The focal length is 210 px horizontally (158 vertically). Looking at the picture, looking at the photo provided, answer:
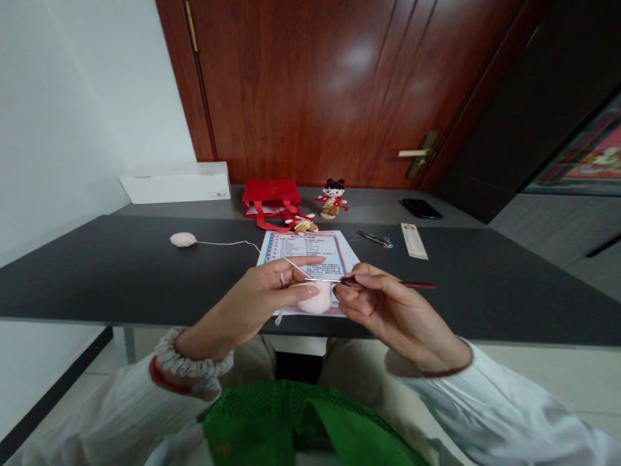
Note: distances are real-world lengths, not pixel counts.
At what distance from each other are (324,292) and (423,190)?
101.5 cm

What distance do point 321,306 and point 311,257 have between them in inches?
2.50

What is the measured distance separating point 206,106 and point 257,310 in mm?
950

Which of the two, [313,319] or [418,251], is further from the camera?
[418,251]

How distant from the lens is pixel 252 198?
61.3 cm

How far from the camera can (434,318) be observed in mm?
195

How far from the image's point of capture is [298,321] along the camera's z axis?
329 millimetres

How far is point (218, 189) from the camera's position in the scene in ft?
2.317

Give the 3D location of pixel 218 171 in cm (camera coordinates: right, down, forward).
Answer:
(-34.4, -30.5, 71.6)

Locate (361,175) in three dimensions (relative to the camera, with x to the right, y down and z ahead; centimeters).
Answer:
(22.6, -34.4, 97.0)

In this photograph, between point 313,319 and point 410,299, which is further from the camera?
point 313,319

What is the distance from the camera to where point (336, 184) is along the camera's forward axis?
24.14 inches

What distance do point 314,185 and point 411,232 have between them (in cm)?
54.1

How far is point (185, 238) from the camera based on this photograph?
45.0 centimetres

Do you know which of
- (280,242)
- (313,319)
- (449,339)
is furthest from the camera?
(280,242)

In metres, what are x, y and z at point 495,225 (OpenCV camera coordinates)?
(0.592, -0.034, 0.763)

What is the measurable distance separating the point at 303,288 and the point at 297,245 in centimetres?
33.0

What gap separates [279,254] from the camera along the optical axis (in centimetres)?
47.9

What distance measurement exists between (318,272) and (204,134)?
32.97 inches

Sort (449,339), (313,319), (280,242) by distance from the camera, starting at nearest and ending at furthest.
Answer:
(449,339), (313,319), (280,242)

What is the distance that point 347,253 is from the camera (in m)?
0.515

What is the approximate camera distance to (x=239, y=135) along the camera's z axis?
2.572ft
